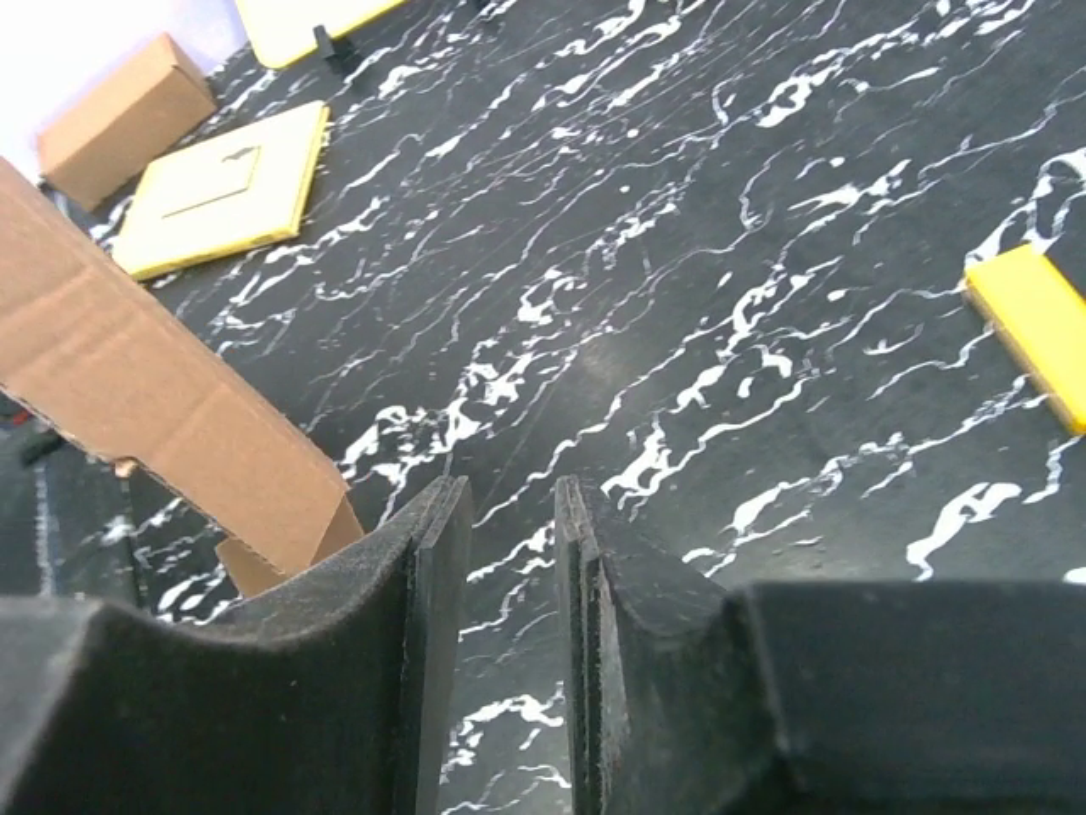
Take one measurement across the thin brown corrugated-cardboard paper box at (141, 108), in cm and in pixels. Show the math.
Physical size ~ 19.0 cm
Edges: (52, 184), (194, 65)
Apparent size = sqrt((194 - 52)**2 + (184 - 65)**2) = 185 px
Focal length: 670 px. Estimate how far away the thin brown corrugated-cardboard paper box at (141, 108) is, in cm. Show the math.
Distance = focal length * physical size / apparent size = 670 * 19.0 / 185 = 68.8 cm
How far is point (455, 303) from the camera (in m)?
0.443
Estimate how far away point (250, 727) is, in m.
0.050
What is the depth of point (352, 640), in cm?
6.6
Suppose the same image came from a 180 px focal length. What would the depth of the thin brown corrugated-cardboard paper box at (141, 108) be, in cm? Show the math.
Distance = focal length * physical size / apparent size = 180 * 19.0 / 185 = 18.5 cm
